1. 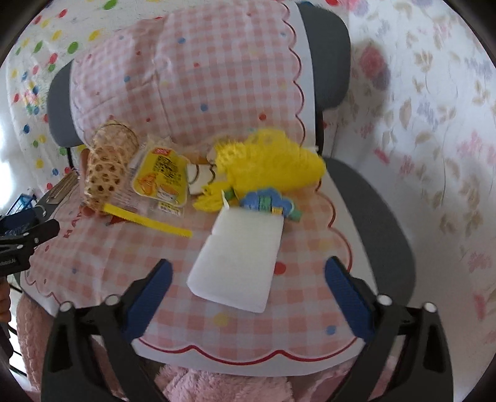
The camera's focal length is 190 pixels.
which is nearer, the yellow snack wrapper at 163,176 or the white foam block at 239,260 the white foam block
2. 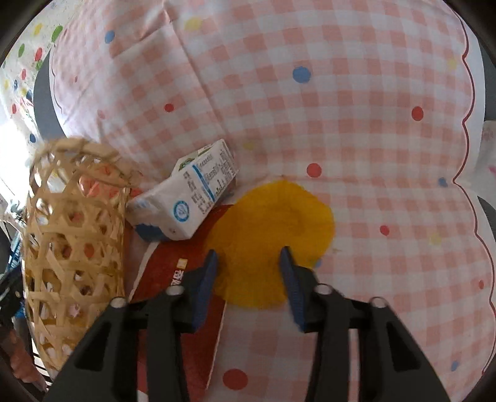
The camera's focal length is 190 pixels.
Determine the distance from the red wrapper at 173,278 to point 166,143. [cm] 14.5 centimetres
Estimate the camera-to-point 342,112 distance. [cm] 13.5 centimetres
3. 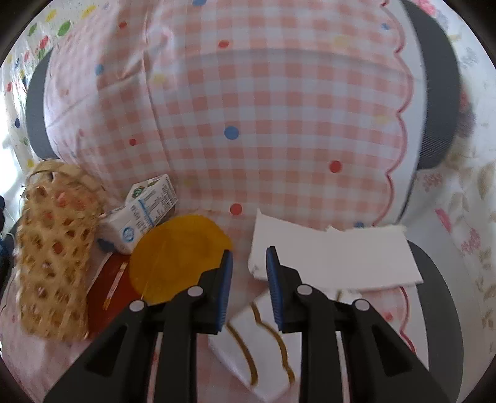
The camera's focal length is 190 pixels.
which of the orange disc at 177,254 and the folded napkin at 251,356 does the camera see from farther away the orange disc
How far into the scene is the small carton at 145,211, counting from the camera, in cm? 18.1 centimetres
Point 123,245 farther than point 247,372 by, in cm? 5.3 centimetres
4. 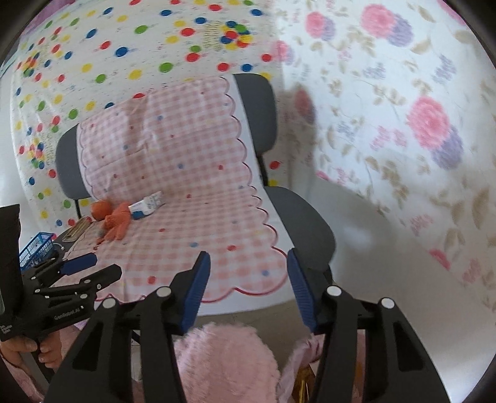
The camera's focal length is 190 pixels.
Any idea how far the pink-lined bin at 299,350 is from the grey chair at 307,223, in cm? 26.4 centimetres
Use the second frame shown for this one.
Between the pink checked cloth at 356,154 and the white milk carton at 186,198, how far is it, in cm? 15.9 centimetres
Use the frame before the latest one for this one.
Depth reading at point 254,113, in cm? 16.8 centimetres
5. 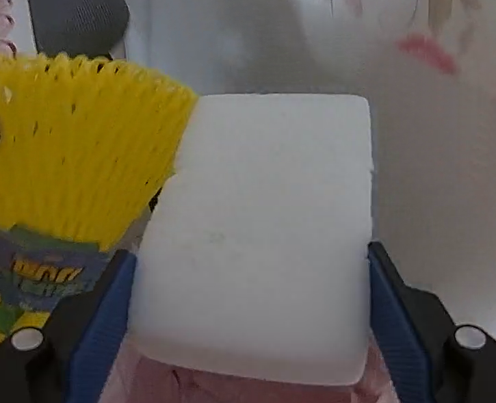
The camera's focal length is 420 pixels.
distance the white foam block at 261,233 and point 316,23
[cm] 42.2 centimetres
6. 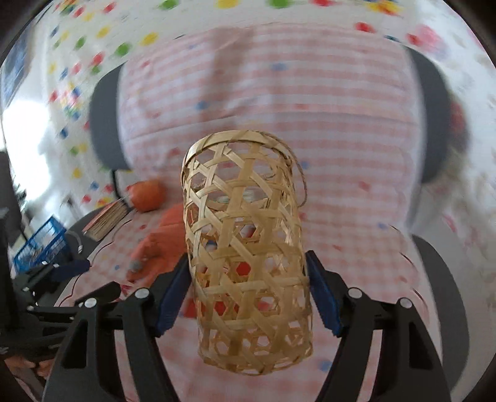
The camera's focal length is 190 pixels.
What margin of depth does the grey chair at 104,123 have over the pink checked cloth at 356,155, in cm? 7.4 centimetres
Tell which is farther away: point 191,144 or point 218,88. point 191,144
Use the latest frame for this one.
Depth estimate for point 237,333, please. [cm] 7.7 centimetres
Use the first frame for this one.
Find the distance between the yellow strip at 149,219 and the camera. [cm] 19.4 centimetres
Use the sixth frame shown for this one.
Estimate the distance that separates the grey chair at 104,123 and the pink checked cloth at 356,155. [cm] 53.8 centimetres
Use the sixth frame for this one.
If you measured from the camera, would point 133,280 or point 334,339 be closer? point 334,339
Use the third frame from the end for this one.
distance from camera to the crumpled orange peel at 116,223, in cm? 40.2 centimetres
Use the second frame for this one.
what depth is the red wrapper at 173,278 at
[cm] 12.6 centimetres
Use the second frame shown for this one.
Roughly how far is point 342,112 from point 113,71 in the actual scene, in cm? 22.4 centimetres
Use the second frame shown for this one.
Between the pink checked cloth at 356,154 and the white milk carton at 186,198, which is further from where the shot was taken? the pink checked cloth
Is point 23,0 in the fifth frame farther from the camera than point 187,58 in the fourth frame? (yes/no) no
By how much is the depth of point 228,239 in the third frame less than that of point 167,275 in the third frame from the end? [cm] 8.3 centimetres
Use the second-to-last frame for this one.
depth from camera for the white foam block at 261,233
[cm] 11.6 centimetres
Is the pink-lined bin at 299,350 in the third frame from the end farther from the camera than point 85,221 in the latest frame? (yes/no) no
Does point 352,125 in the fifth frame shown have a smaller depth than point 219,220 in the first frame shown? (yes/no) yes
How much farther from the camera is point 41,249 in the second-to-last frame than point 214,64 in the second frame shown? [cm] 5.7 centimetres
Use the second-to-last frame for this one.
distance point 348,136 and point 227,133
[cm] 4.1 centimetres
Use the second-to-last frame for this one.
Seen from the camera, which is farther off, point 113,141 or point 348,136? point 113,141
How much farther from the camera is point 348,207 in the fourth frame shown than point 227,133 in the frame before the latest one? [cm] 42.2 centimetres
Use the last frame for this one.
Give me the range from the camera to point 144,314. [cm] 6.3 centimetres
